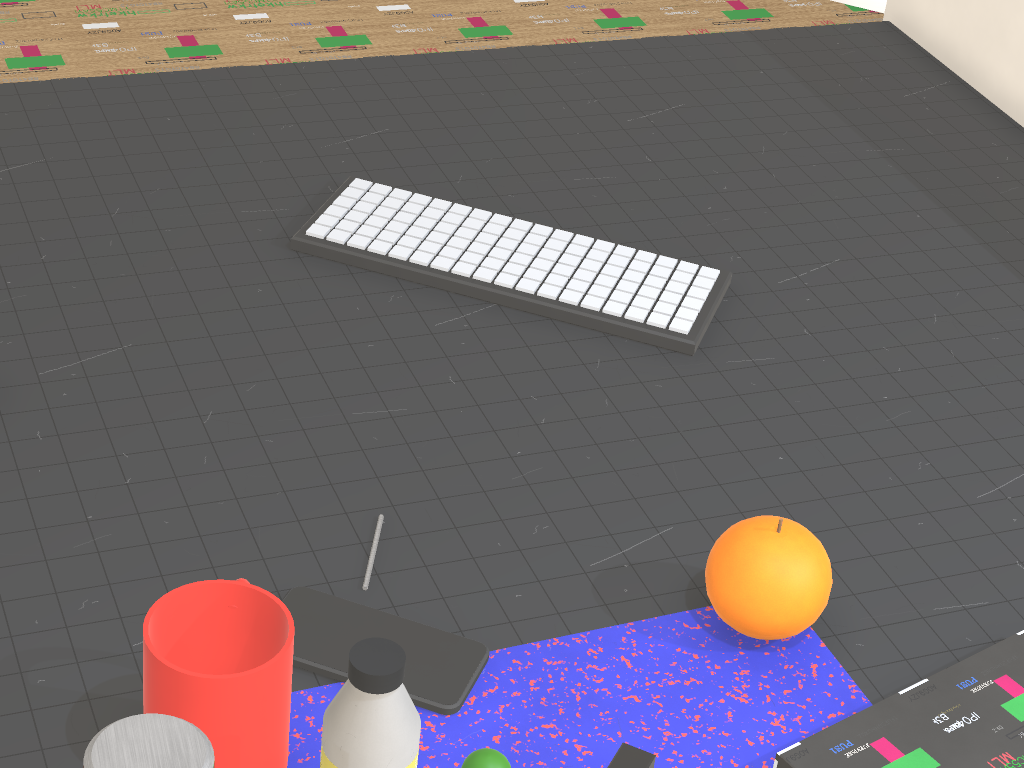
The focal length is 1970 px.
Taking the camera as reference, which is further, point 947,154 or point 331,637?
point 947,154

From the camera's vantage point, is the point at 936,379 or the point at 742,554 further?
the point at 936,379

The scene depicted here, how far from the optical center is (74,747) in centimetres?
117.4

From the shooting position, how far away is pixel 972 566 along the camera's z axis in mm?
1411

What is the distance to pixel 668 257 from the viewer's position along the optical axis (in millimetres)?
1706

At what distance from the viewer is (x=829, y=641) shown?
1325 millimetres

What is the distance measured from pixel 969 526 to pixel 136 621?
0.608m

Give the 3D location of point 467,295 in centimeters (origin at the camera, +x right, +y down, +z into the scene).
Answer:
(-3.7, -7.4, 164.8)

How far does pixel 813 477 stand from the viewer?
148.3 centimetres

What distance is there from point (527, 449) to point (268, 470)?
0.195 metres

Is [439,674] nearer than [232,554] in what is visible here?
Yes

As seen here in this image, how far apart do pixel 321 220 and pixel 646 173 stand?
0.344 metres

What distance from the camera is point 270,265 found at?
1.661 m

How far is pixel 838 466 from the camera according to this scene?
4.915 feet

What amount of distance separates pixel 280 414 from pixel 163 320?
157mm

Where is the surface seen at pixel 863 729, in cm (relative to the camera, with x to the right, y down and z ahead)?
(21.7, 21.3, 121.7)

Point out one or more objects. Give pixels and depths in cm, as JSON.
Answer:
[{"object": "mug", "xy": [223, 645], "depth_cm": 117.6}]

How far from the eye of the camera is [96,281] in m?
1.612
